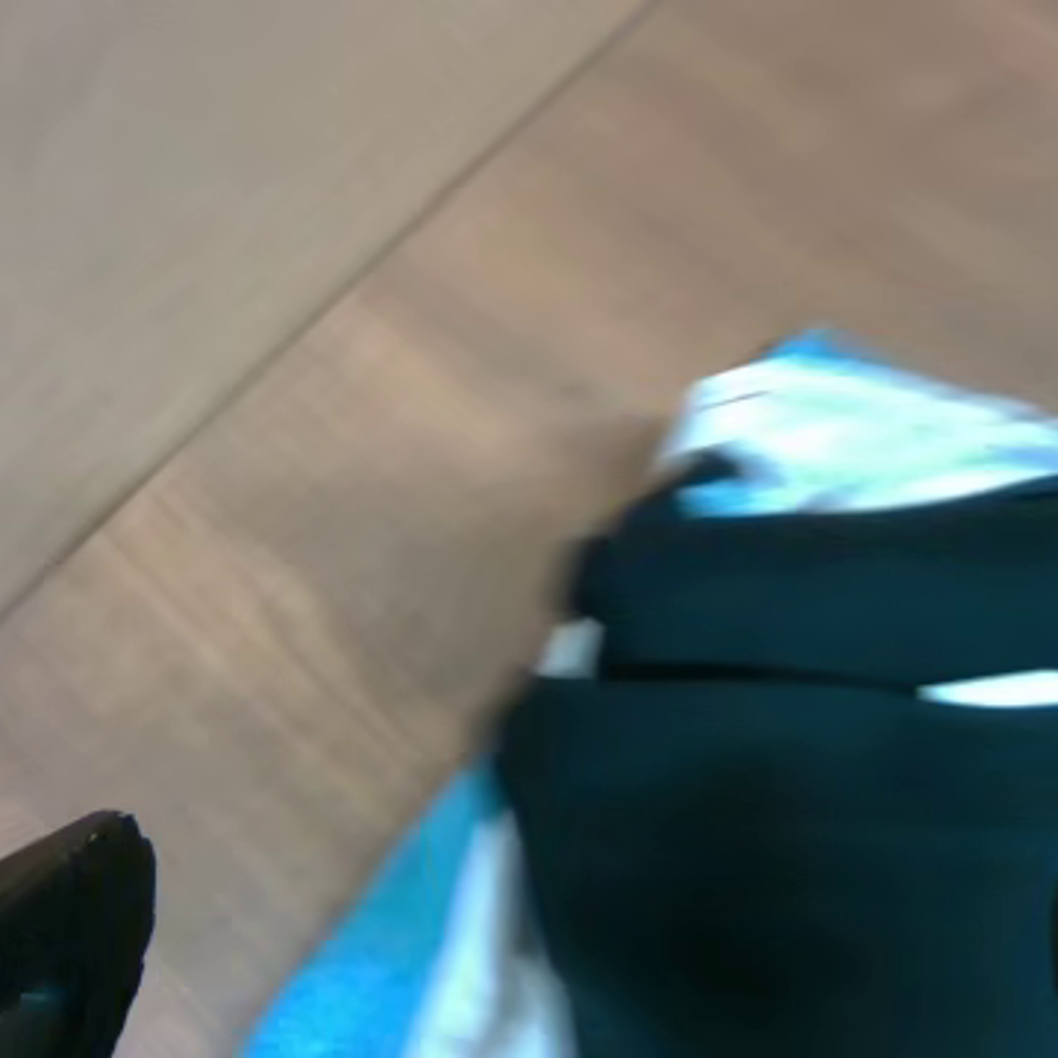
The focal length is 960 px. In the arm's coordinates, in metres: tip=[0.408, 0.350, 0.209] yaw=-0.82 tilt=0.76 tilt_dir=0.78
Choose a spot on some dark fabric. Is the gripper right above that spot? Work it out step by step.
Dark fabric: at (924, 797)
Going straight down, the gripper lands at: (625, 842)
Gap right in the image ≈ 0.056 m
Gap up in the image ≈ 0.009 m
Image right, in the arm's axes = (cos(yaw), sin(yaw)) = (cos(-0.82), sin(-0.82)) = (0.682, -0.731)
Image up, in the arm's axes = (-sin(yaw), cos(yaw)) = (0.731, 0.682)
Move = gap right * image right + gap up * image up = 0.056 * (0.682, -0.731) + 0.009 * (0.731, 0.682) = (0.045, -0.035) m
Goal = tip + move = (0.408, 0.350) + (0.045, -0.035) = (0.453, 0.315) m
Length of the move = sqrt(0.045^2 + (-0.035)^2) = 0.057 m
Lined up (within 0.02 m)? 0.057 >= 0.02, so no
